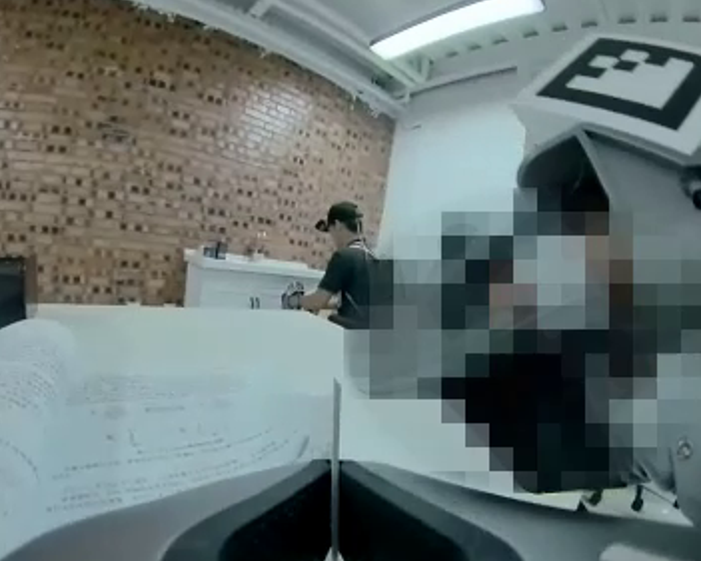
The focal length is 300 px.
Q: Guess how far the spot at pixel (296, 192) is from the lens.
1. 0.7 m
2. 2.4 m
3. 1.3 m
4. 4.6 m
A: 2
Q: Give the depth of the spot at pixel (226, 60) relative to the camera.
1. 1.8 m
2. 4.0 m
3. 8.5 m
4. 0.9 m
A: 1
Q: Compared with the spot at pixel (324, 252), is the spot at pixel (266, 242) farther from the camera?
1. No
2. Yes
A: 1
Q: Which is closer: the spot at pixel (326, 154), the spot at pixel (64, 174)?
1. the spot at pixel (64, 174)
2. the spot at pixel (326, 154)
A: 1
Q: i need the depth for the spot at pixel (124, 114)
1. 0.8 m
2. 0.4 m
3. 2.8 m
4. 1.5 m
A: 4
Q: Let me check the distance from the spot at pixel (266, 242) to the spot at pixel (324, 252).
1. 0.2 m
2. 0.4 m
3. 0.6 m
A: 3
